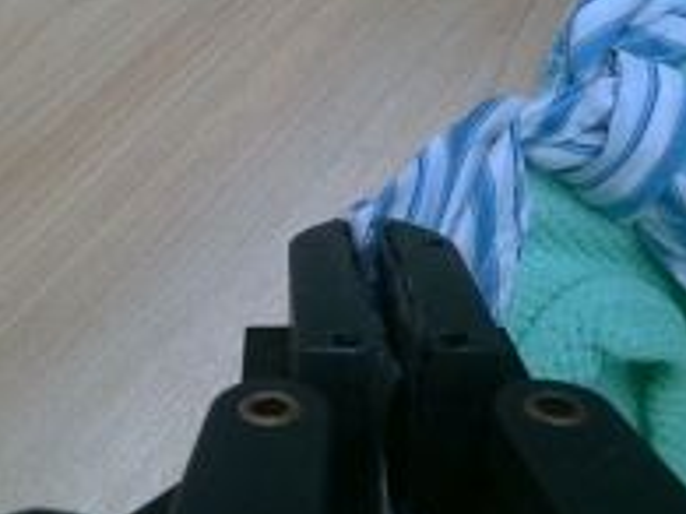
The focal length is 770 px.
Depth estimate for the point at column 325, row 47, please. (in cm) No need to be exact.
20

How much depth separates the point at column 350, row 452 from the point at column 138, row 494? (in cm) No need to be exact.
8

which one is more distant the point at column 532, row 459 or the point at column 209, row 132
point at column 209, row 132

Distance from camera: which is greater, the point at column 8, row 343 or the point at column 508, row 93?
point at column 508, row 93

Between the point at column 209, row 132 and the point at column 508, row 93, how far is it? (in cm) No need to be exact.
8

